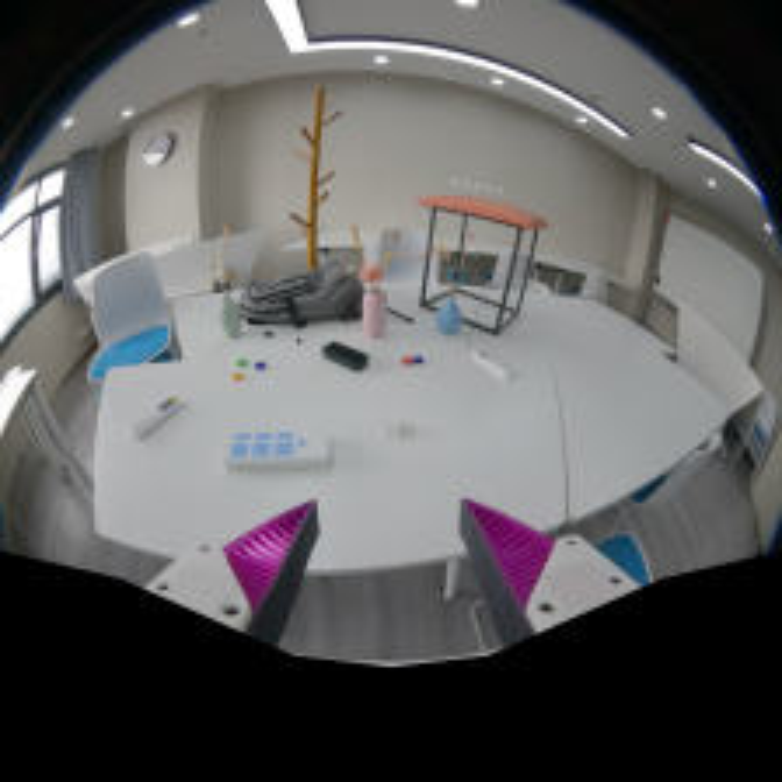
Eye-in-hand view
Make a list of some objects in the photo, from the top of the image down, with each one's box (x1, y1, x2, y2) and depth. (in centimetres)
1. wooden coat rack: [290, 87, 342, 269]; 113.6 cm
2. black metal frame stand: [419, 206, 538, 335]; 126.2 cm
3. white chair: [377, 227, 429, 283]; 187.4 cm
4. white chair: [489, 248, 531, 290]; 252.5 cm
5. gray backpack: [241, 262, 363, 328]; 100.9 cm
6. white chair: [576, 269, 607, 304]; 281.4 cm
7. pink bottle: [363, 290, 388, 339]; 91.9 cm
8. blue vase: [436, 297, 461, 335]; 101.0 cm
9. green vase: [220, 297, 241, 339]; 88.4 cm
10. white remote control: [471, 349, 513, 381]; 89.4 cm
11. white remote control: [129, 398, 182, 440]; 59.7 cm
12. small clear plastic object: [388, 422, 415, 440]; 65.3 cm
13. white remote control: [223, 429, 332, 471]; 53.4 cm

